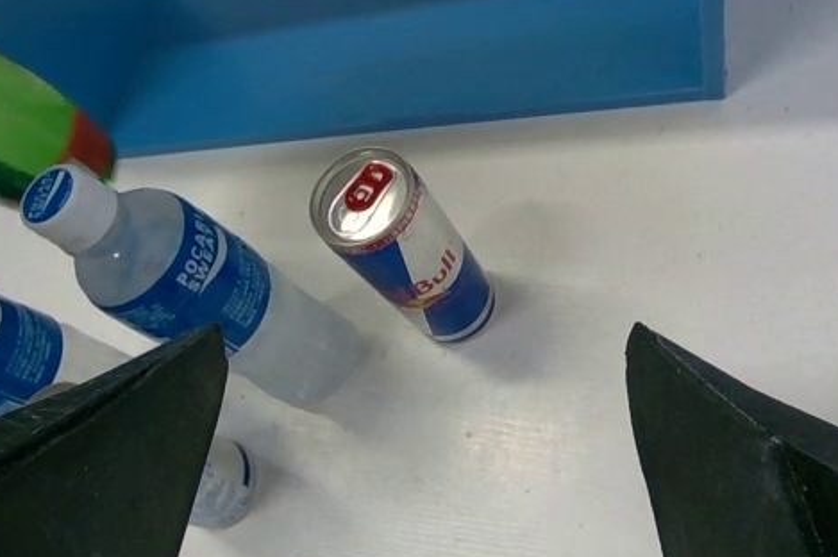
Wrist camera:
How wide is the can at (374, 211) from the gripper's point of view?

4.8 cm

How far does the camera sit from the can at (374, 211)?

31.1 cm

